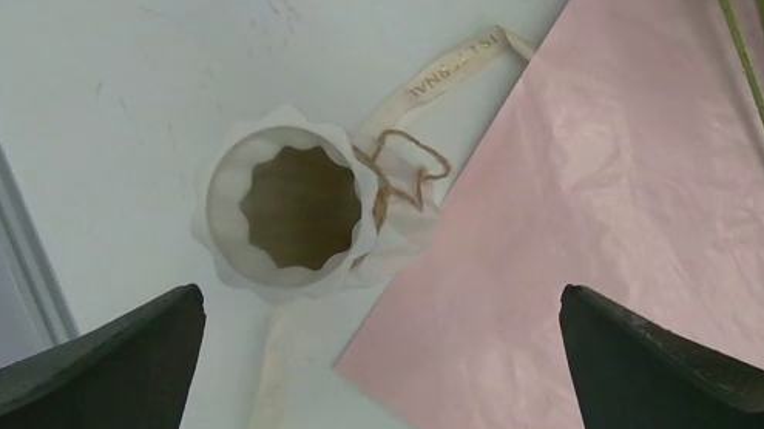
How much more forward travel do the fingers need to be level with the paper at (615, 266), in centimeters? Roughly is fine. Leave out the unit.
17
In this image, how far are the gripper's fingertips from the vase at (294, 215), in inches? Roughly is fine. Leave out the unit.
4
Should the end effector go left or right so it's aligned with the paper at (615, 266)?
right
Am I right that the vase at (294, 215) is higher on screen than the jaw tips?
yes
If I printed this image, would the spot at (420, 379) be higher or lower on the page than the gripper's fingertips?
lower
